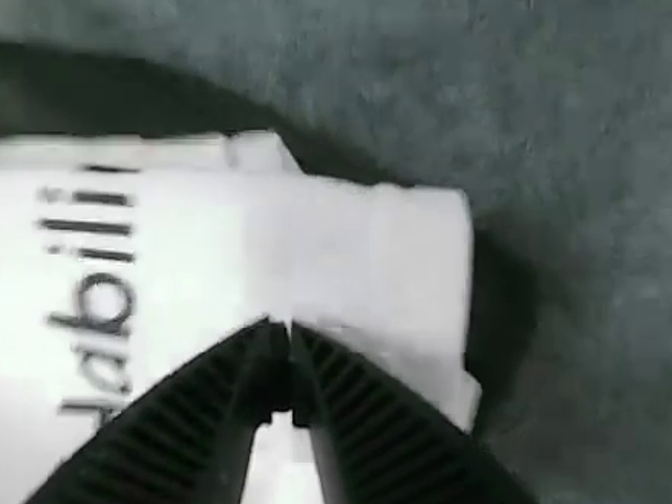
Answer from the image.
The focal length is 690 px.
Answer this for the image: the spot at 502,227 closer to the camera than the spot at 375,489?
no

Estimate depth: the dark shirt at 37,88. Answer in centimetres. Reply in plain English.
About 17.0 centimetres.

Which one is more distant from the lens: the white shirt at 159,256 or the spot at 510,167? Reply in plain English.
The spot at 510,167 is farther.

Pick the farther one: the spot at 121,495 or the spot at 95,296. Reply in plain English.
Looks like the spot at 95,296.

How far off is the spot at 512,229 from whoever took this picture? Answer in centimetres. Reply in plain English.
I'd estimate 19.4 centimetres.

Is the spot at 123,94 nearer than 33 centimetres to the camera or not?
yes

How far is the spot at 512,229 from the dark shirt at 37,88? Answer in centimetres. Reply in plain English.
Roughly 12.9 centimetres.

What is the Euclidean distance between the spot at 123,94 and the white shirt at 159,256? Answer in centimetres. Reply in plain English.
Straight line: 4.6 centimetres.

